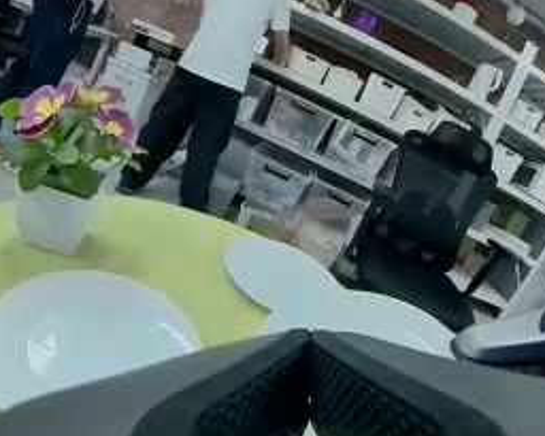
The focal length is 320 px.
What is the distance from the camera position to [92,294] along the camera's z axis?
238 mm

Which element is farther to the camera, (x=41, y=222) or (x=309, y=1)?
(x=309, y=1)

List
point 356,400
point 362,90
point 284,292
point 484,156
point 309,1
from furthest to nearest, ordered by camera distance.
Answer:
point 362,90, point 309,1, point 484,156, point 284,292, point 356,400

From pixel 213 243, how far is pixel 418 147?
4.182ft

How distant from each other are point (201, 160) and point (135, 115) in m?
0.962

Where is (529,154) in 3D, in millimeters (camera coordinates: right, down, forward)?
(2135, -495, 2175)

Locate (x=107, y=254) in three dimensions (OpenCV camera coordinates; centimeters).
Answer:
(-16.0, 3.7, 30.1)

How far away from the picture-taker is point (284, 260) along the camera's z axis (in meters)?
0.420

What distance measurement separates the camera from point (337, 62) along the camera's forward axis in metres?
2.297

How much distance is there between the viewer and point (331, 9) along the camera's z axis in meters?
2.144

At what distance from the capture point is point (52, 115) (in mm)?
210

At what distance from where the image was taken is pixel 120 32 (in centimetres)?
244.9

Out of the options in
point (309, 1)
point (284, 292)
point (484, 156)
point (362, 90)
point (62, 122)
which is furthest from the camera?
point (362, 90)

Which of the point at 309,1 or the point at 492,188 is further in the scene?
the point at 309,1

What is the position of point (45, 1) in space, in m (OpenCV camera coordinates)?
(-1.053, -0.940, 1.118)

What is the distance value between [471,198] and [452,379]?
4.990 ft

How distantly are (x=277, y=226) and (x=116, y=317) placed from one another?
66.72 inches

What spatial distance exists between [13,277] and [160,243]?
0.157 metres

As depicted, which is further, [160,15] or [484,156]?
[160,15]

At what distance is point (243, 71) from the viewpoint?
1.491 metres

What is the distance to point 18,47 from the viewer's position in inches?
70.09

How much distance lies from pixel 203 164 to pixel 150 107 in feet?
3.357

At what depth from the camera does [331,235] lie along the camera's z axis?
6.873 ft
